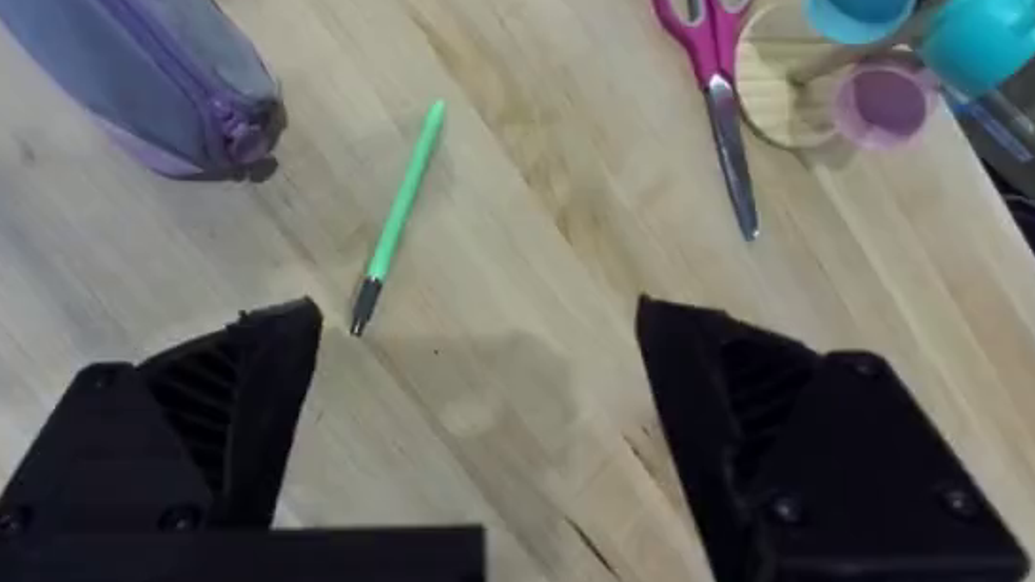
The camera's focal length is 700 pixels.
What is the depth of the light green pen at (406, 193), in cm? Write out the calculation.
True span ≈ 14.4 cm
Edge pixels: (354, 333), (441, 101)
Span in the image = √((441 - 354)² + (333 - 101)²) = 248 px
Distance from the camera = focal length × true span / span in the image = 700 × 14.4 / 248 = 40.6 cm
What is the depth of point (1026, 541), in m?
0.531
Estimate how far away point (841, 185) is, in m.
0.493
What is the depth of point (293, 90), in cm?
38.9
